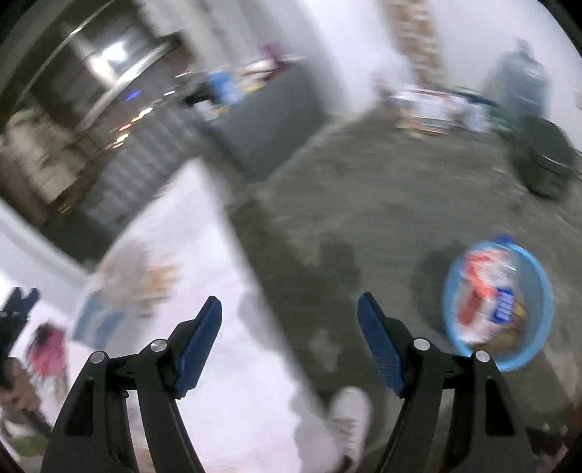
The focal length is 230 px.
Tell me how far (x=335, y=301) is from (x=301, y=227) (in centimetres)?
32.7

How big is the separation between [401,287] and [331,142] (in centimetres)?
79.8

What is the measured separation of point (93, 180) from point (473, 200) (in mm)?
2883

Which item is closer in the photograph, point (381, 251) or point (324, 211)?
point (381, 251)

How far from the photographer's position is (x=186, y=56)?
4.907 feet

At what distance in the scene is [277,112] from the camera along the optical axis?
0.981m

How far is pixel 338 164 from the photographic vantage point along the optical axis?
3.236 feet

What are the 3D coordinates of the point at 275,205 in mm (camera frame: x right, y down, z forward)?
(-69, -139, 1022)

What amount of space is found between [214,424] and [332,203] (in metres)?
0.820

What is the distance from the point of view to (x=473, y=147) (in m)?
0.697

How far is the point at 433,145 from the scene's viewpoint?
80.1 cm

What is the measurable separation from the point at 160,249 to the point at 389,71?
130.9 centimetres

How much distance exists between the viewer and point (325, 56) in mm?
882

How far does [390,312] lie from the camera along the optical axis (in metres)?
0.577

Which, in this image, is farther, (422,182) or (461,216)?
(422,182)

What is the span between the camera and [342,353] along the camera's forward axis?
576 mm

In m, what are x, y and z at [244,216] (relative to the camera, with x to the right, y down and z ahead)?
(-0.220, -0.097, 1.082)

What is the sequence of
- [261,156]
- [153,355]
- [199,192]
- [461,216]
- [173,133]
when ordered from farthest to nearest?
[173,133], [261,156], [461,216], [199,192], [153,355]

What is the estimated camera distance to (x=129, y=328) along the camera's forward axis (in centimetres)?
28.0

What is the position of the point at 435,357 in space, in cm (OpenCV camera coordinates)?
(5.3, 4.4, 6.5)

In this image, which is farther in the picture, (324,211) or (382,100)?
(382,100)

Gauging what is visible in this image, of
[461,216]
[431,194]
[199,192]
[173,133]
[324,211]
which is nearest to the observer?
[199,192]

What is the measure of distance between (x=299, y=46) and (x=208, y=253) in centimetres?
122.3
